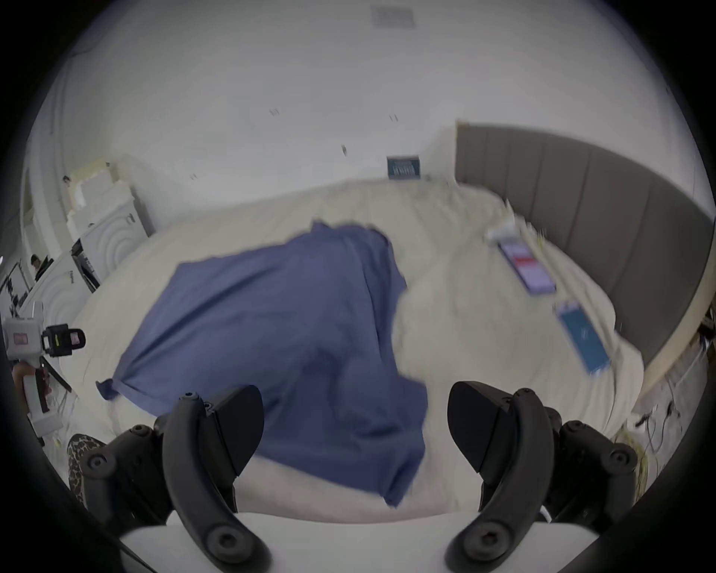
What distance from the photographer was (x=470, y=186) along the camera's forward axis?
75.6cm

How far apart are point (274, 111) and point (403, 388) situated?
4.198ft

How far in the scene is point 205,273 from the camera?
0.466 metres

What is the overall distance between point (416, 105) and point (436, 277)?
3.349 ft

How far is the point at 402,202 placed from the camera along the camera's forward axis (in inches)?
26.47

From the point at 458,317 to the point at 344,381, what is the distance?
19.7 centimetres

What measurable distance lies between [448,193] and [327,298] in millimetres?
655

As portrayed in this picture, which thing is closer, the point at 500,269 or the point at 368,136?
the point at 500,269

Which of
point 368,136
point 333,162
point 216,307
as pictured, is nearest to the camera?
point 216,307

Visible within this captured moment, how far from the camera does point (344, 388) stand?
0.242 meters

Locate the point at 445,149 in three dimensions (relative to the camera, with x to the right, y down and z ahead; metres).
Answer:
(0.480, -0.757, 0.943)

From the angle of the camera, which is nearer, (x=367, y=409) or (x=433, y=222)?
(x=367, y=409)

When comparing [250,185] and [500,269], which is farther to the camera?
[250,185]

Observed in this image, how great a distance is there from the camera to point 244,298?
0.382m

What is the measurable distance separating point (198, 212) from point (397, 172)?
1.316 metres

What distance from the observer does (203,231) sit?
76.0 centimetres

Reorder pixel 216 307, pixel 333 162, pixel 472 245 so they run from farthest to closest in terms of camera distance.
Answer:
pixel 333 162
pixel 472 245
pixel 216 307

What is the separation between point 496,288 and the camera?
1.103 feet

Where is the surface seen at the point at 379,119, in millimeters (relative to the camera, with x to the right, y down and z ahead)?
(109, -854, 862)

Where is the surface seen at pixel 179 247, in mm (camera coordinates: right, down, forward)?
(-747, -165, 666)

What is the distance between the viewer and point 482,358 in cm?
24.8

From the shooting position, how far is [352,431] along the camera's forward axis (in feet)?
0.656

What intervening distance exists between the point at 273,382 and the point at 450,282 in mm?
329
